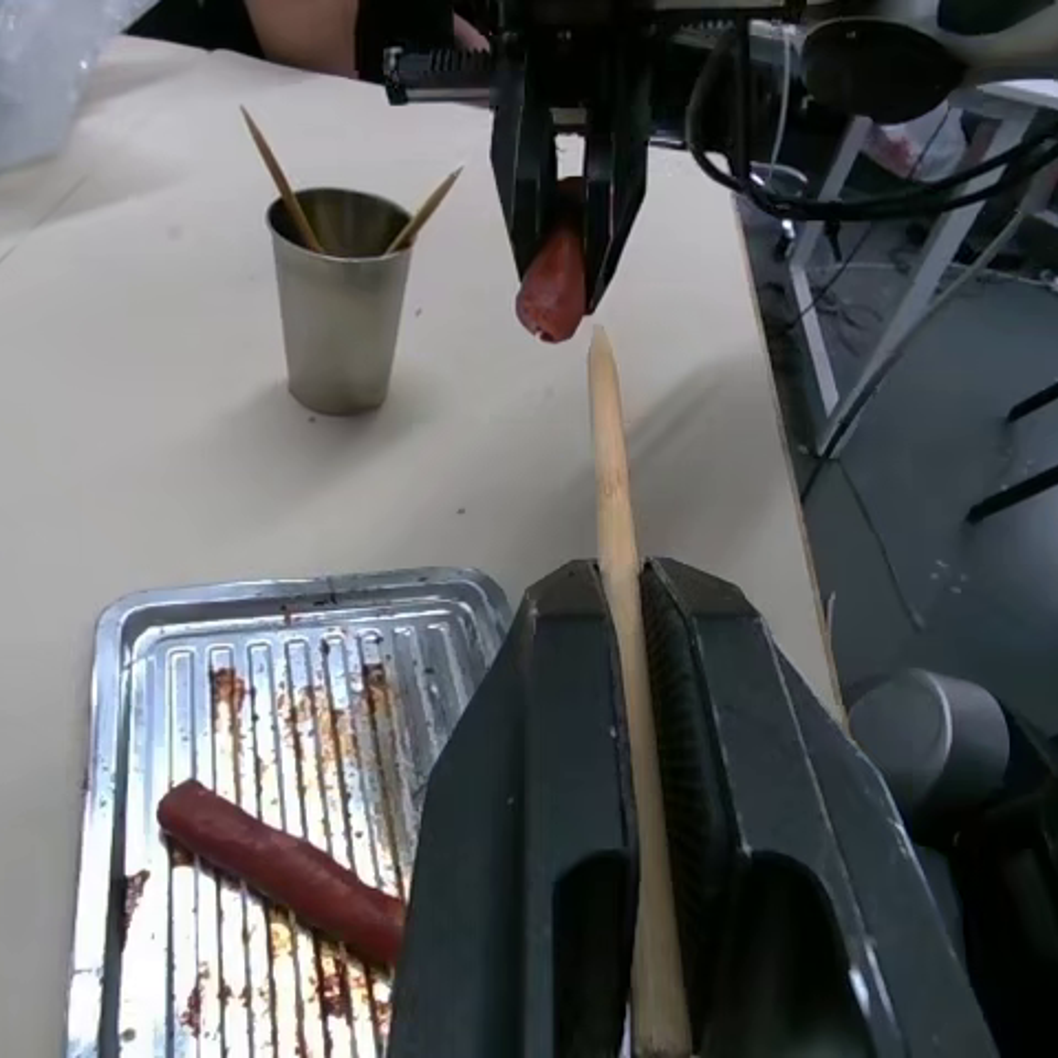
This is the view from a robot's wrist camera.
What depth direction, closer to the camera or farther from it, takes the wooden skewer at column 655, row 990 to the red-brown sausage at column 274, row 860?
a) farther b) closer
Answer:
a
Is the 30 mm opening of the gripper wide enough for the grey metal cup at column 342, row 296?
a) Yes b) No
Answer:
b
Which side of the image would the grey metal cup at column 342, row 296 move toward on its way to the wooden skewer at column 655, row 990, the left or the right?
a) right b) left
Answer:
a
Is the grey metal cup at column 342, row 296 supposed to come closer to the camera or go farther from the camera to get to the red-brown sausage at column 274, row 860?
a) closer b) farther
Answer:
a
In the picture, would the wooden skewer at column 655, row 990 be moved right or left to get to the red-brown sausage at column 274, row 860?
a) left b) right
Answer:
a
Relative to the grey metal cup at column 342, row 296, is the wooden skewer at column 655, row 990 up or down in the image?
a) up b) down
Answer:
b
